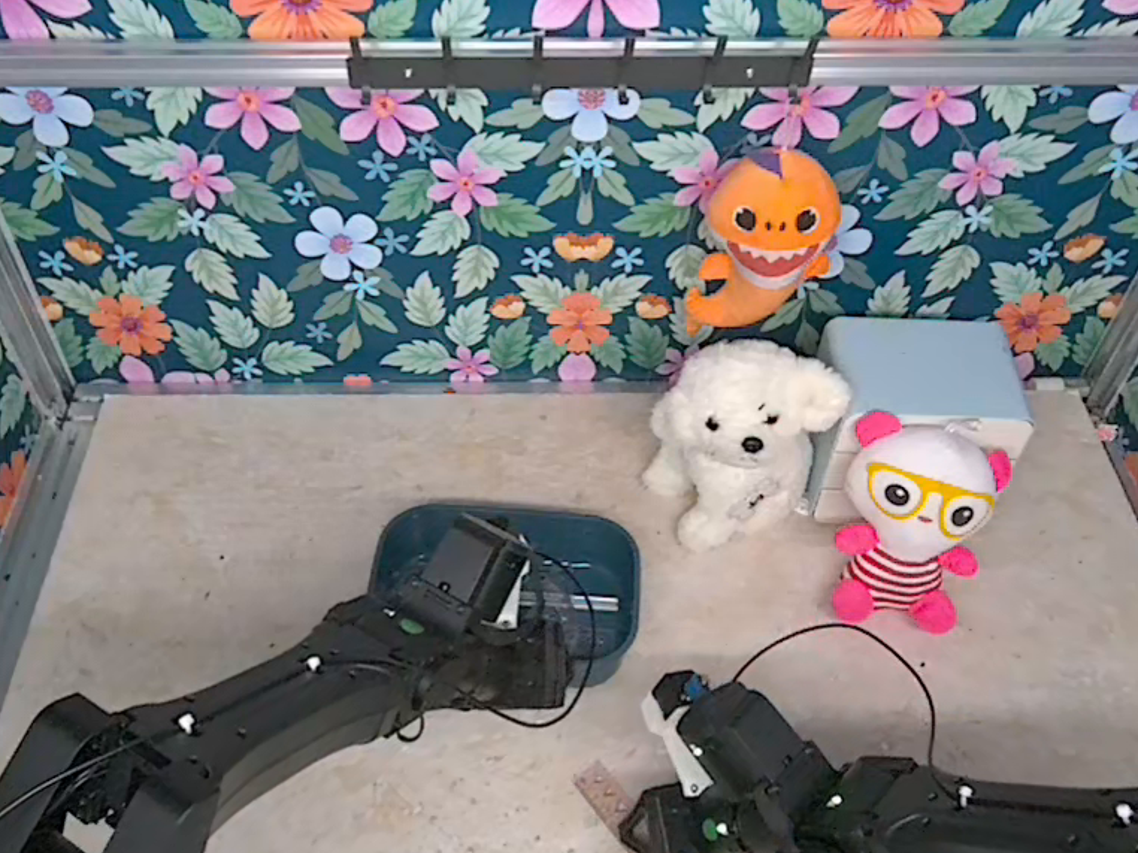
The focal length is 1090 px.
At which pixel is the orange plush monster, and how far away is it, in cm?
(775, 215), 98.6 cm
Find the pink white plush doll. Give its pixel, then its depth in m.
(925, 498), 0.943 m
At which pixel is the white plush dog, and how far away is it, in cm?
(735, 423), 96.8 cm
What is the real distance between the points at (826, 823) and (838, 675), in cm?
36.4
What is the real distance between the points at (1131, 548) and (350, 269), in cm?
85.2
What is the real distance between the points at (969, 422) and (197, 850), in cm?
77.2
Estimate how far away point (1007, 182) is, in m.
1.07
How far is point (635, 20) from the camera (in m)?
0.94
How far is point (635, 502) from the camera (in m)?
1.13
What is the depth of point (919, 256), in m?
1.13
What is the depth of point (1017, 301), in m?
1.18
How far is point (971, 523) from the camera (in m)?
0.96
